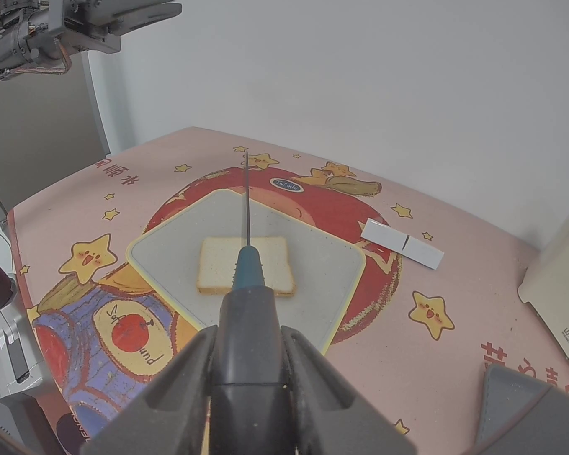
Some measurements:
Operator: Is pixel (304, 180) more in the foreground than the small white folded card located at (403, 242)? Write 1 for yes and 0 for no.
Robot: 0
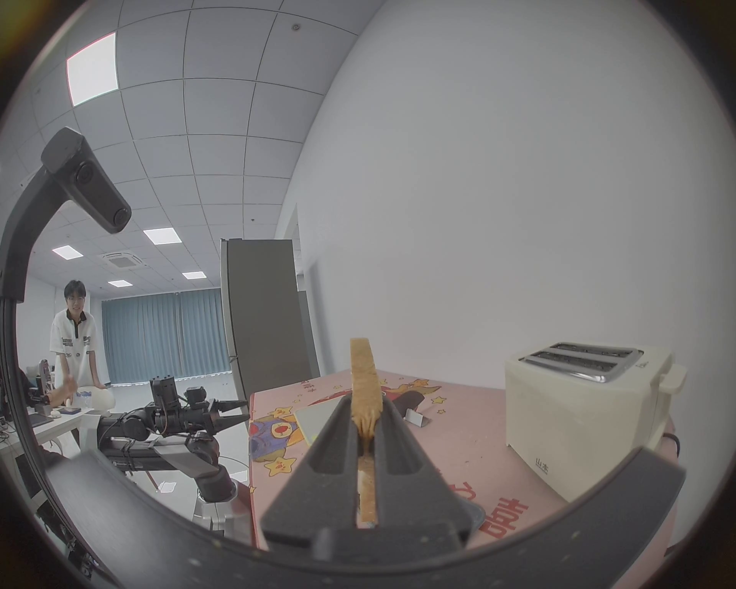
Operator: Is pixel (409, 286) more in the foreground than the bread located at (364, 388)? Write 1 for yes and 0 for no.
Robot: 0
